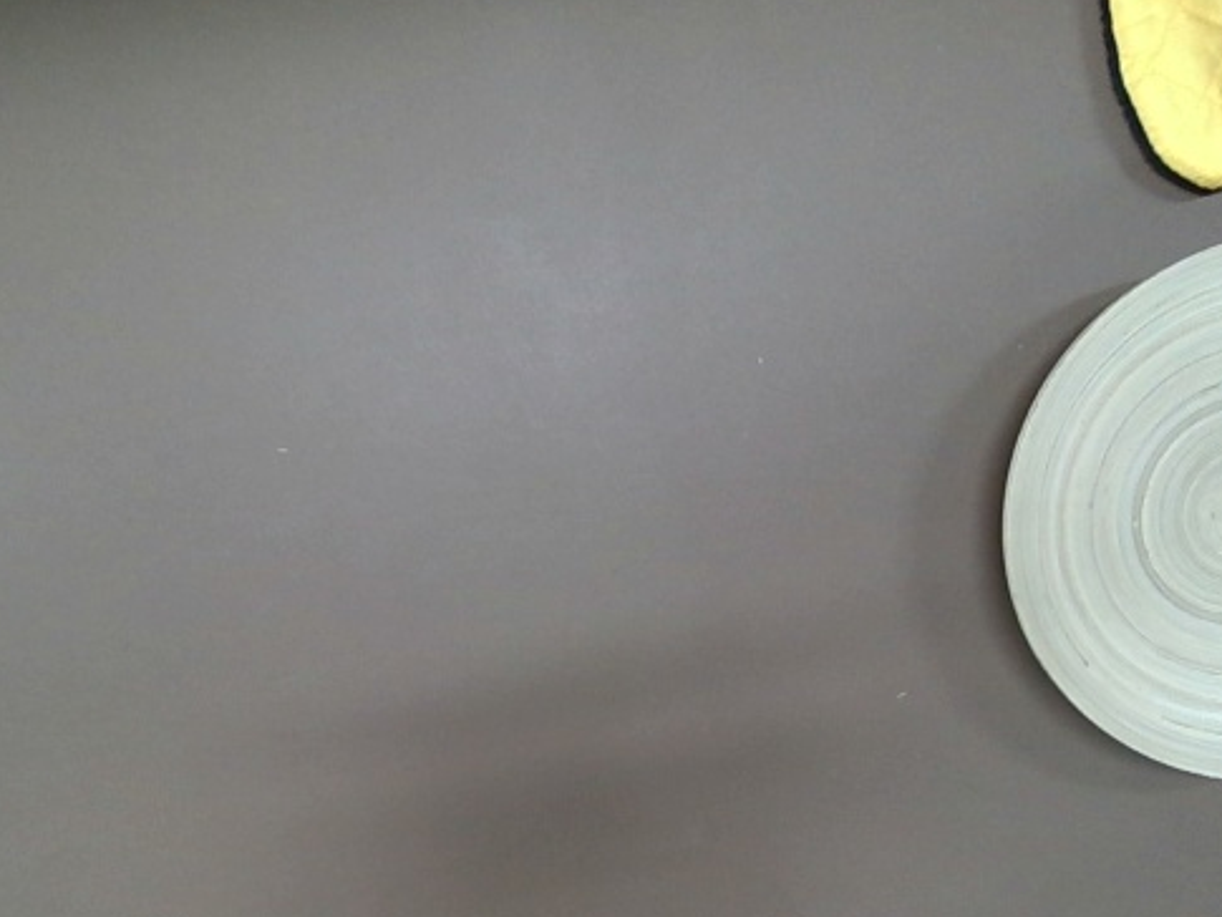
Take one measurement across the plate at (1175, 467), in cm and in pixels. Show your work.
Real span ~ 27.7 cm
Edge pixels: (1171, 268), (1171, 764)
Apparent span = 764 - 268 = 496 px
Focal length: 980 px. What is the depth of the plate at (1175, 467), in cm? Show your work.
Depth = focal length * real span / apparent span = 980 * 27.7 / 496 = 54.7 cm
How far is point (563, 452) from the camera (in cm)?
56.4
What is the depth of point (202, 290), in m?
0.561
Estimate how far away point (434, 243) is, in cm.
55.2
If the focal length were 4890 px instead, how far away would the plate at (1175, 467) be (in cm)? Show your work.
Depth = focal length * real span / apparent span = 4890 * 27.7 / 496 = 273.1 cm
